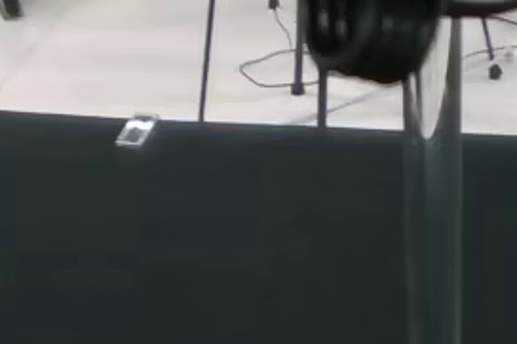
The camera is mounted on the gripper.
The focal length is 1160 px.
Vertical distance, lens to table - 392 millimetres
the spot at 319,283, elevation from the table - 0 millimetres
